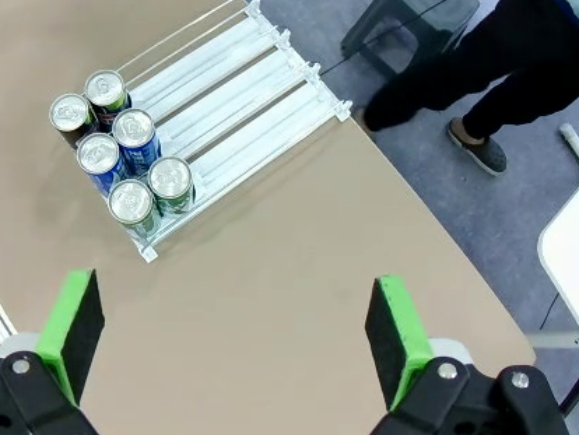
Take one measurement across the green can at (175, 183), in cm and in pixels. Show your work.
Real size ≈ 4.9 cm
Edges: (151, 189), (192, 180)
Size in pixels = √((192 - 151)² + (189 - 180)²) = 42 px
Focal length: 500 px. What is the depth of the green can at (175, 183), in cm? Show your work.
Distance from the camera = focal length × real size / size in pixels = 500 × 4.9 / 42 = 58.3 cm
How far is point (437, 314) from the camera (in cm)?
67.7
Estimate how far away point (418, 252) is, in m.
0.707
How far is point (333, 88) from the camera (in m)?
1.782
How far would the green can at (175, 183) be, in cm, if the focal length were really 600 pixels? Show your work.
Distance from the camera = focal length × real size / size in pixels = 600 × 4.9 / 42 = 70.0 cm
